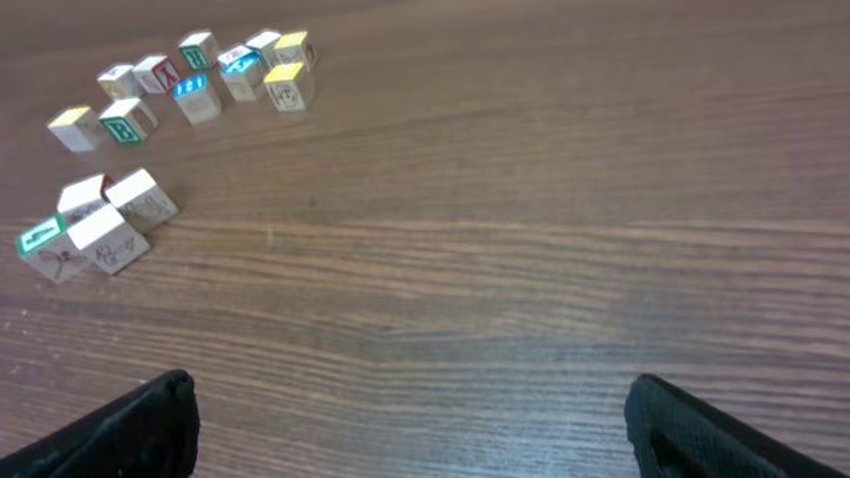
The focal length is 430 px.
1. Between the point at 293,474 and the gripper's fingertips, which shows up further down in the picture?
The point at 293,474.
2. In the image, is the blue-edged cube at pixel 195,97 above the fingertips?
Yes.
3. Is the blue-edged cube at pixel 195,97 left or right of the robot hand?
Left.
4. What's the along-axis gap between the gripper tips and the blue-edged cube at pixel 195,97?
About 34.2 centimeters.
